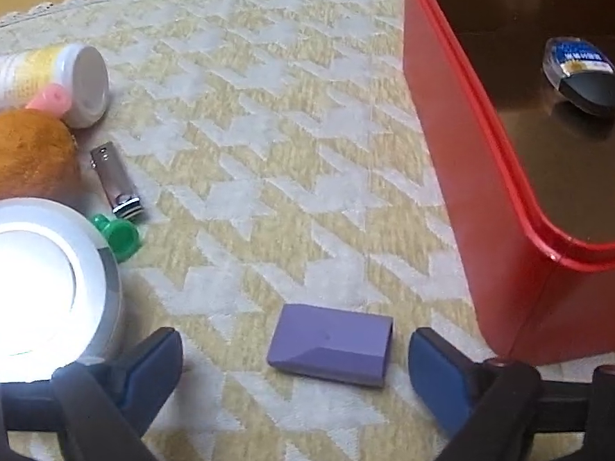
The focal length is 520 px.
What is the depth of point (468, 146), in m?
0.162
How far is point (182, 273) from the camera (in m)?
0.195
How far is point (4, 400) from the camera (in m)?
0.077
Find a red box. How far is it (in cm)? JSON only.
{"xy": [552, 294], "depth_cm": 12.3}
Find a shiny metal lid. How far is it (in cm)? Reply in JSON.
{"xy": [21, 287], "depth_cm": 15.2}
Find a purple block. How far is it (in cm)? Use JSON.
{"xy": [325, 344], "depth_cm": 15.6}
